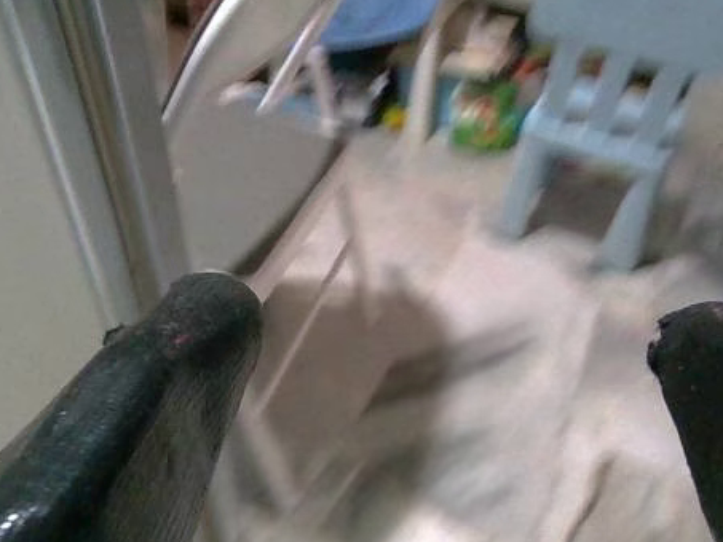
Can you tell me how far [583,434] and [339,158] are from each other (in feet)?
1.871

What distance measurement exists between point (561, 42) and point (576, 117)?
165 millimetres

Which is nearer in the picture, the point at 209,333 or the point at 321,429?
the point at 209,333

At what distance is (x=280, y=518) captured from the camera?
0.864 meters

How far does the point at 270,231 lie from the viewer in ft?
2.315

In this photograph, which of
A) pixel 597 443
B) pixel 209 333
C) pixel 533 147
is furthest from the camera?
pixel 533 147

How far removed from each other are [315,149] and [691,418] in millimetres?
779

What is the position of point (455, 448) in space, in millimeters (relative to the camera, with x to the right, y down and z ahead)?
(141, 267, 958)

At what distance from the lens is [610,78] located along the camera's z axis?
108.3 centimetres

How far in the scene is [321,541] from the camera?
844 millimetres

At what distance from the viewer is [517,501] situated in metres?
0.899

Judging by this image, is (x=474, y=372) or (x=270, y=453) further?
(x=474, y=372)

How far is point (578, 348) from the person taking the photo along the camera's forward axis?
1.132 m

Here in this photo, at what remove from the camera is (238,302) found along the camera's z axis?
9.7 centimetres

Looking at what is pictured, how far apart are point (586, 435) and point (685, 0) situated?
0.675m

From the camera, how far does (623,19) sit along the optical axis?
1002 millimetres

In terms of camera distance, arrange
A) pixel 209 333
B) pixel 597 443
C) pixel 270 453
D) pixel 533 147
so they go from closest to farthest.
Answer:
pixel 209 333, pixel 270 453, pixel 597 443, pixel 533 147

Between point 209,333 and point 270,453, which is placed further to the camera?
point 270,453

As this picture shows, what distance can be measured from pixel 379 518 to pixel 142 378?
0.866 m

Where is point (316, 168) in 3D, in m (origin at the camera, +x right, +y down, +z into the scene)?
(-0.055, -0.128, 0.812)

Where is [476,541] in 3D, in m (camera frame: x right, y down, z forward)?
(0.155, 0.365, 0.854)

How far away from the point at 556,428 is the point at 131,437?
1.014m

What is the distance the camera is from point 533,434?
0.985m
